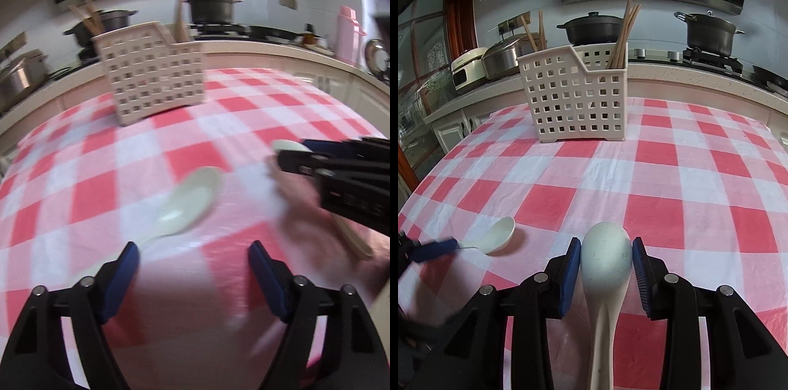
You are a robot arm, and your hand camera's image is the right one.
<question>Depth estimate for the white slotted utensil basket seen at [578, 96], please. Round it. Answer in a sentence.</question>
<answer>The white slotted utensil basket seen at [578, 96] is at a depth of 23 centimetres.</answer>
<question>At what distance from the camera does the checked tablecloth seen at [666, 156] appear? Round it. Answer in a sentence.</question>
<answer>The checked tablecloth seen at [666, 156] sits 23 centimetres from the camera.</answer>
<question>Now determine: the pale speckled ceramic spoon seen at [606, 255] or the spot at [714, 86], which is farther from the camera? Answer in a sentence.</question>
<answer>Comparing the spot at [714, 86] and the pale speckled ceramic spoon seen at [606, 255], the more distant object is the spot at [714, 86].</answer>
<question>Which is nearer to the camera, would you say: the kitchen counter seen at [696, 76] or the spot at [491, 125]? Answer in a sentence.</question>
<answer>Of the kitchen counter seen at [696, 76] and the spot at [491, 125], the one in front from the camera's view is the kitchen counter seen at [696, 76].</answer>
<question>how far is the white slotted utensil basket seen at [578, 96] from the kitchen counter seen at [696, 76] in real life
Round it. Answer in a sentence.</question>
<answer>The estimated distance from the white slotted utensil basket seen at [578, 96] to the kitchen counter seen at [696, 76] is 33 centimetres.</answer>
